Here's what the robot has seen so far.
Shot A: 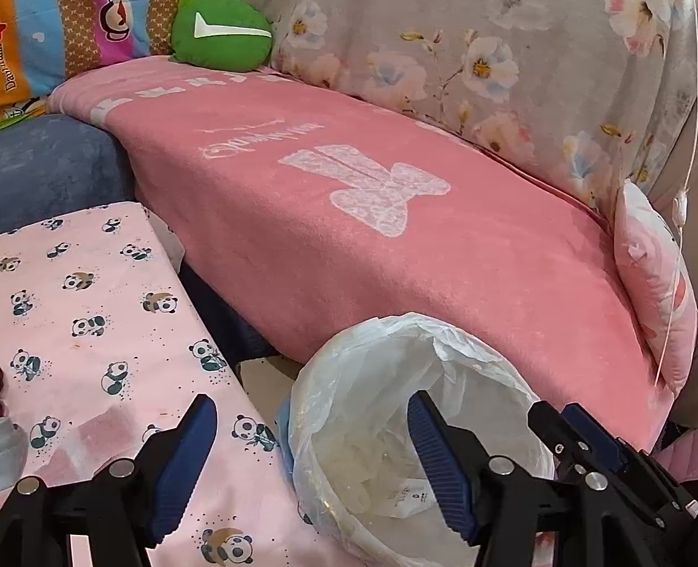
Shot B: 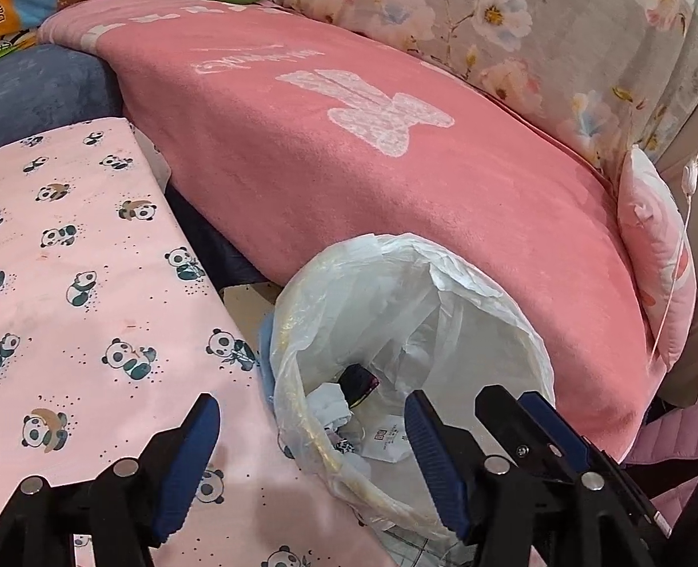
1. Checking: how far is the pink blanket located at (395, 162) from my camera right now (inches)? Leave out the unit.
14.9
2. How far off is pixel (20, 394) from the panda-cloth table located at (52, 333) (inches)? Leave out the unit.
2.0
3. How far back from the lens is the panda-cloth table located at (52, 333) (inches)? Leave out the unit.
6.9
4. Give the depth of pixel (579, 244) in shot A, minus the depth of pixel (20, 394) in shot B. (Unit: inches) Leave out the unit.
19.1
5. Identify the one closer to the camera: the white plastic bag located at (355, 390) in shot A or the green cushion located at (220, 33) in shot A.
white plastic bag
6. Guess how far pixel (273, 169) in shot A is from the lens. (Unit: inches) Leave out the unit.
18.3
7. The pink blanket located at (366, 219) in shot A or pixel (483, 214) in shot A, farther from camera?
pixel (483, 214) in shot A
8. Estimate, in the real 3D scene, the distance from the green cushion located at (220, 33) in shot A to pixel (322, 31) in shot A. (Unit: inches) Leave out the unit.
13.1
